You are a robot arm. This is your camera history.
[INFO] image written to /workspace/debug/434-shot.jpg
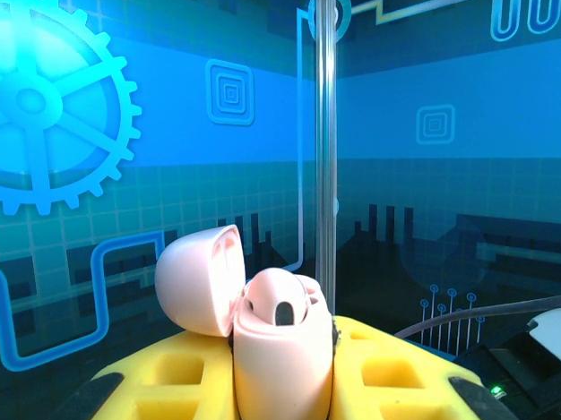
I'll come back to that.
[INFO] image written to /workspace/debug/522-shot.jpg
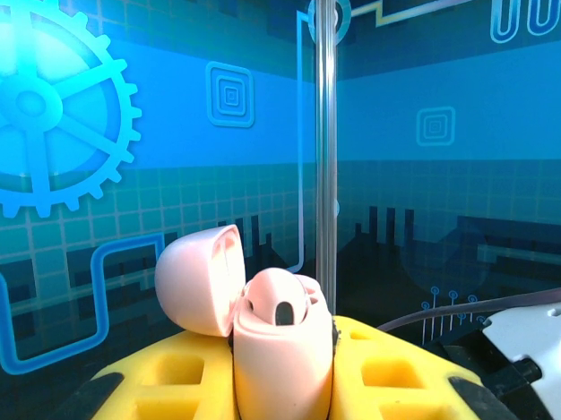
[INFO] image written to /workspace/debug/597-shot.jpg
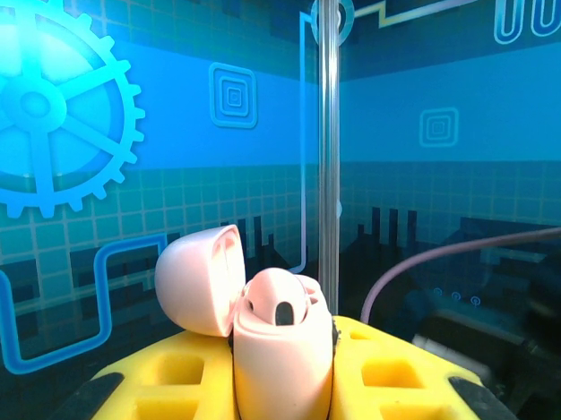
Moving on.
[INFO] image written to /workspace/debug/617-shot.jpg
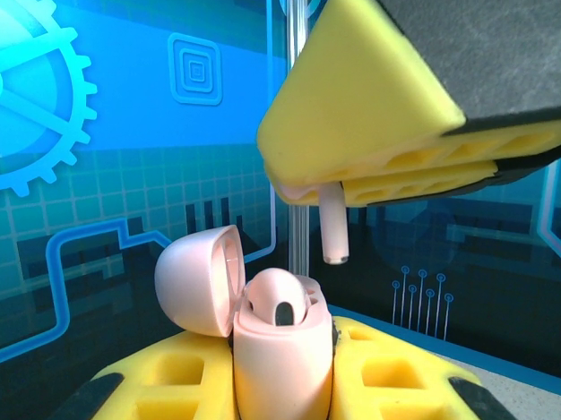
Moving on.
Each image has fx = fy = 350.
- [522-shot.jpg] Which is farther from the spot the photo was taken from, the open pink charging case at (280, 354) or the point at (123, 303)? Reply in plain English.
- The point at (123, 303) is the farther one.
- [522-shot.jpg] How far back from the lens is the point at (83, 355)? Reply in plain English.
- Its depth is about 50.5 cm.
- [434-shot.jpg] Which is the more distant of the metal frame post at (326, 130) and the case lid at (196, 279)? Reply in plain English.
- I think the metal frame post.
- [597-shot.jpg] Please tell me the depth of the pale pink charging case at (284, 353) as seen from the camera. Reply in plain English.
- Around 6.7 cm.
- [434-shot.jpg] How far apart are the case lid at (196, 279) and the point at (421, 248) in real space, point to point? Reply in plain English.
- Close to 75.7 cm.
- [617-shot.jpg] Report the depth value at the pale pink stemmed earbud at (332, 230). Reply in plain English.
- 8.5 cm.
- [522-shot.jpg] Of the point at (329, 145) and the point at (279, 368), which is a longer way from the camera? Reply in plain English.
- The point at (329, 145) is deeper.
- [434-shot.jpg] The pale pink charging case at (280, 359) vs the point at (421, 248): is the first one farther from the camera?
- no
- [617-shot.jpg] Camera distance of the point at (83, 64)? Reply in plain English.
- 48.2 cm.
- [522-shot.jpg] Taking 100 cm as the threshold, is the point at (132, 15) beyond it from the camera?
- no
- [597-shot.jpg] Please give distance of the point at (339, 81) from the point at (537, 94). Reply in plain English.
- Best guess: 40.2 cm.
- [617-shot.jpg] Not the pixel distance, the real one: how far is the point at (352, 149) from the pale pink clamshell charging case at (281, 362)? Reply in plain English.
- It comes to 4.3 cm.
